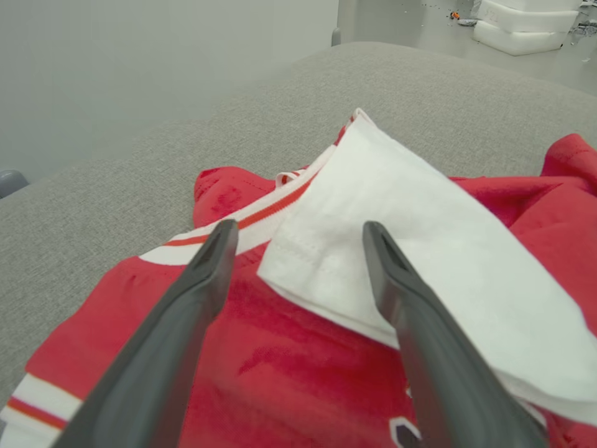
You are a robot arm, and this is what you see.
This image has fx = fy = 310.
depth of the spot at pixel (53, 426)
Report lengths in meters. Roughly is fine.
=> 0.10 meters
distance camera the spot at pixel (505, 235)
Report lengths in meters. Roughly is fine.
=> 0.12 meters
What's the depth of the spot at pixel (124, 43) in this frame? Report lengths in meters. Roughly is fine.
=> 0.48 meters
